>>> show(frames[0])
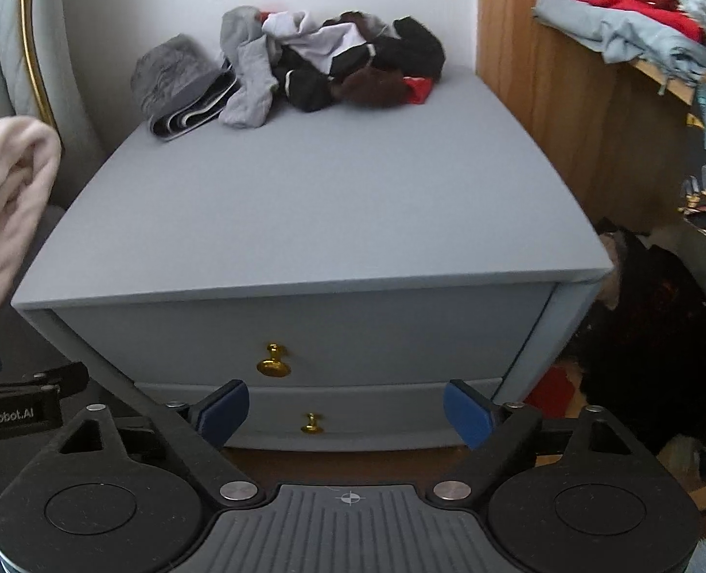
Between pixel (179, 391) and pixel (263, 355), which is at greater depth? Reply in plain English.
Pixel (179, 391), by depth.
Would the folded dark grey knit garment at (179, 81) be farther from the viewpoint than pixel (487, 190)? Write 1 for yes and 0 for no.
1
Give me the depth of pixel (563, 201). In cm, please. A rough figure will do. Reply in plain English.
Roughly 20 cm from the viewpoint.
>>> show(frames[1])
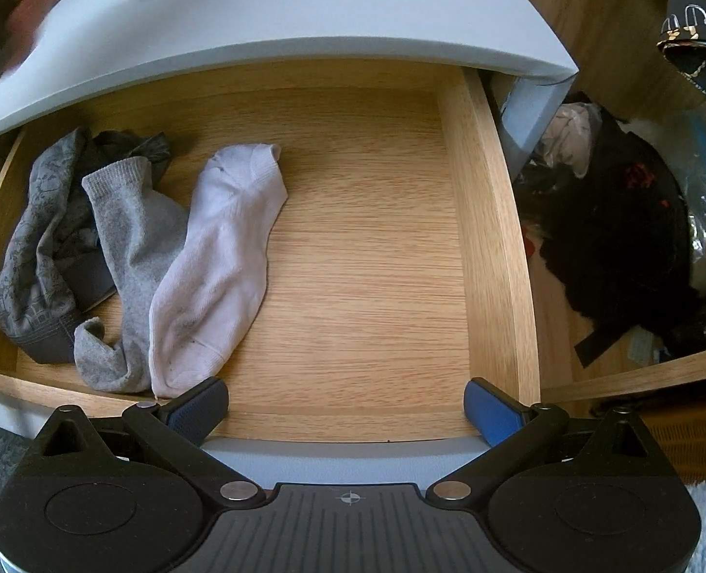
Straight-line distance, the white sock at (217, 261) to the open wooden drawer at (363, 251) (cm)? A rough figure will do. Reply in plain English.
About 9 cm apart.
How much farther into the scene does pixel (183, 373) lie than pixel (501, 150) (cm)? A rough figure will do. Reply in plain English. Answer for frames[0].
Around 6 cm, I think.
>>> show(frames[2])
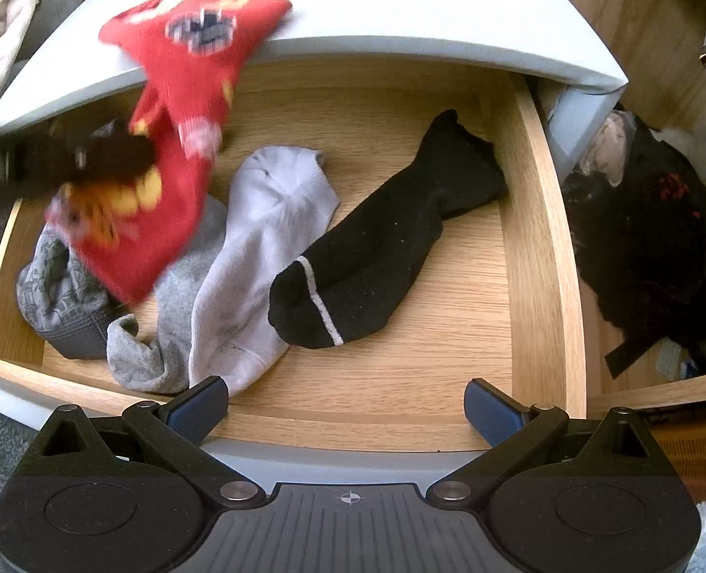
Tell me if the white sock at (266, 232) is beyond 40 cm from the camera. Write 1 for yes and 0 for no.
0
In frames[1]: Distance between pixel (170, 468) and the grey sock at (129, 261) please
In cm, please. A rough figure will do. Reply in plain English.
The distance is about 18 cm.
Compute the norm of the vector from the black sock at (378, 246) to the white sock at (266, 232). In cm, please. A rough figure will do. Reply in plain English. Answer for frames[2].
7 cm
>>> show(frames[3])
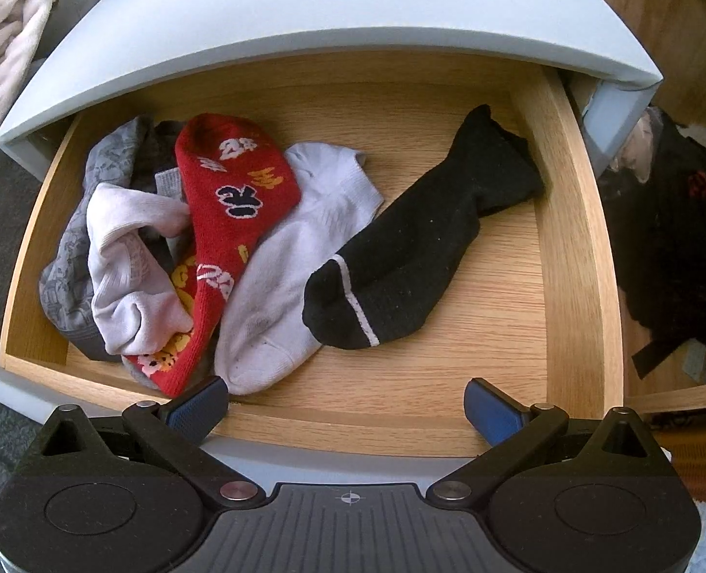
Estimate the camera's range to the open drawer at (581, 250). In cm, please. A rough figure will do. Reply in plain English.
16 cm from the camera.
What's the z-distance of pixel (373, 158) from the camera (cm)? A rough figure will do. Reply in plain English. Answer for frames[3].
Maybe 24 cm.
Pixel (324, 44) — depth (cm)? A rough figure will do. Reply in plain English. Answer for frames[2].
Looks like 14 cm.
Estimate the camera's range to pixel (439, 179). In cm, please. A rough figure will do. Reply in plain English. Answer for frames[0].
Around 23 cm.
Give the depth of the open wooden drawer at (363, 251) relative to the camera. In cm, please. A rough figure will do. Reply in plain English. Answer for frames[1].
It's roughly 23 cm from the lens.
